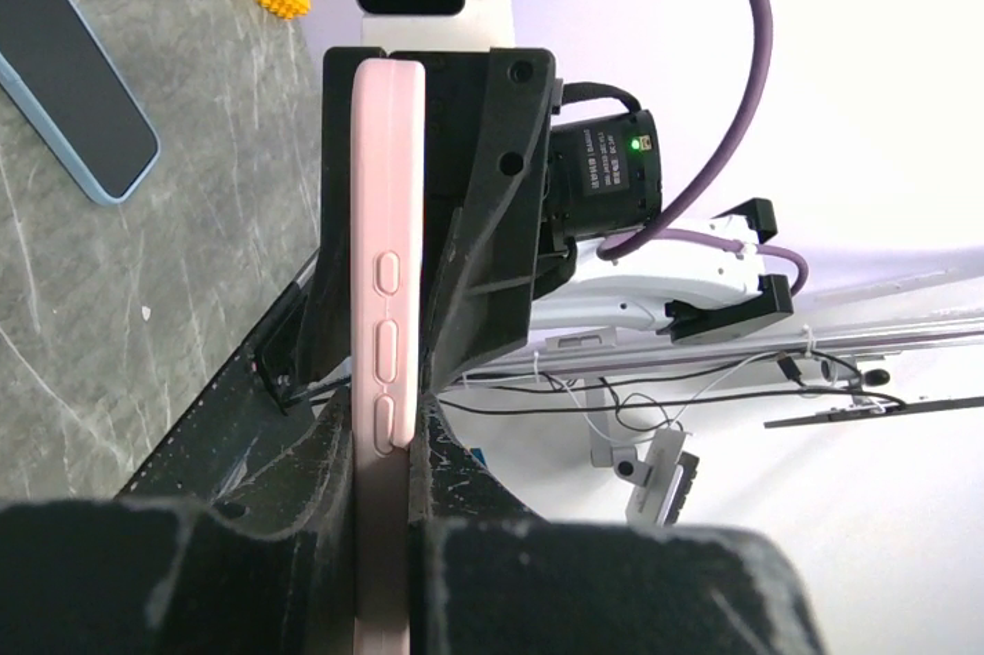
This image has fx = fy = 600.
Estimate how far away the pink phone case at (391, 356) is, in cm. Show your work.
True size: about 1.1 cm
Edges: (353, 356), (417, 357)
Size in pixels = sqrt((417 - 353)^2 + (357 - 356)^2) = 64 px
Depth = focal length * true size / size in pixels = 600 * 1.1 / 64 = 10.3 cm
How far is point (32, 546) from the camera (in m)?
0.033
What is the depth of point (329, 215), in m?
0.181
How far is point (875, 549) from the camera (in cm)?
119.1
